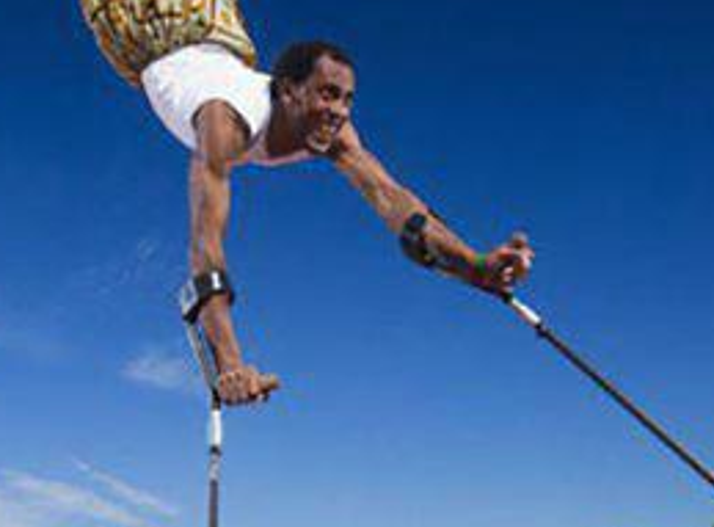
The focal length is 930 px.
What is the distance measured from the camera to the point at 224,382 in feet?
12.8

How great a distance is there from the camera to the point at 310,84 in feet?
14.5

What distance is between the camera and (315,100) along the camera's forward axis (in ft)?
14.5

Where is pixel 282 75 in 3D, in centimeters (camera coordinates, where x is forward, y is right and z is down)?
(448, -38, -94)

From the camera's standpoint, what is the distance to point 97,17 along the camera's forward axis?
4.60 m

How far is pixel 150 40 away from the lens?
4.52 metres

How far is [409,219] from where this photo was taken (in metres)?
4.86

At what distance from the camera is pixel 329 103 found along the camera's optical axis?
14.6ft

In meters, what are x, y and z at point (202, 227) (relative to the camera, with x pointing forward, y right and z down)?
(4.21, -0.73, -0.18)

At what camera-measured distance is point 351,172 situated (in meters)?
5.05

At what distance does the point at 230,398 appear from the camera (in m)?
3.87

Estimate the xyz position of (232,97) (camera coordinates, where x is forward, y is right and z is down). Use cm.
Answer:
(432, -61, -80)
